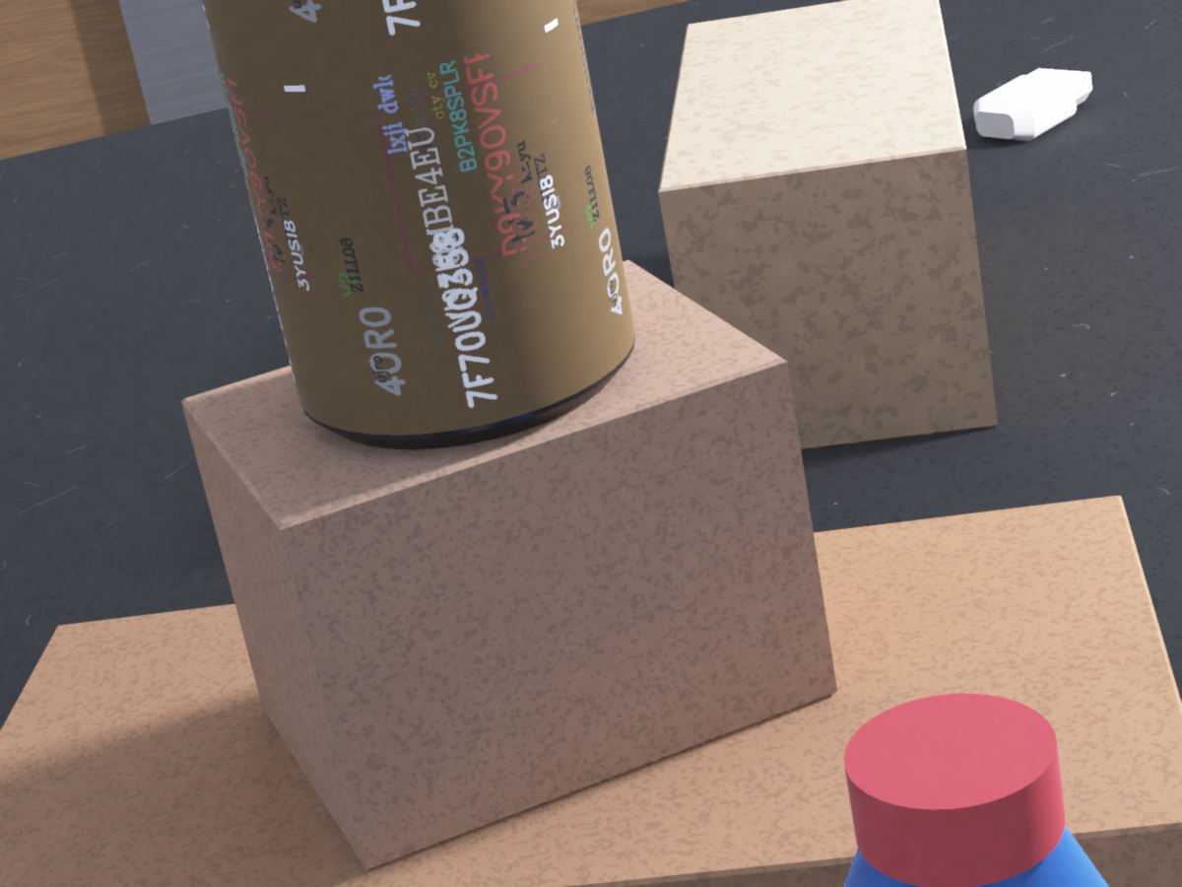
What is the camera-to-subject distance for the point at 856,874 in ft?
1.144

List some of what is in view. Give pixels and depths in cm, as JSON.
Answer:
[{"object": "box", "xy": [522, 582], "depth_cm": 44.8}]

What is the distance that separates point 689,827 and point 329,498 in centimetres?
9.2

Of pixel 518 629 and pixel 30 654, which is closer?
pixel 518 629

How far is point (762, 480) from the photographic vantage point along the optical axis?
0.461 m

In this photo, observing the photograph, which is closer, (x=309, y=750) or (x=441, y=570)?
(x=441, y=570)

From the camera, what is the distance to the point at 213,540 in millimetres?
711

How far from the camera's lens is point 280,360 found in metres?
0.837

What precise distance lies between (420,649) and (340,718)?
0.063ft

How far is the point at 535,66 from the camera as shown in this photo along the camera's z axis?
42.1cm

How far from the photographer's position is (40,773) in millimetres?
511

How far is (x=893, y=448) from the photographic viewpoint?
687mm

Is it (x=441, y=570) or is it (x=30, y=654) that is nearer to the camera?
(x=441, y=570)

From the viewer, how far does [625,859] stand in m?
0.444

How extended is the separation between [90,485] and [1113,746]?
40.8 cm

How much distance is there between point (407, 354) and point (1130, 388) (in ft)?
1.065

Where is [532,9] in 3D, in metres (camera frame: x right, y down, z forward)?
(-0.010, -0.075, 0.419)

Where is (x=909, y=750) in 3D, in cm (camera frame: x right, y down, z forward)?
(4.5, 4.4, 34.3)
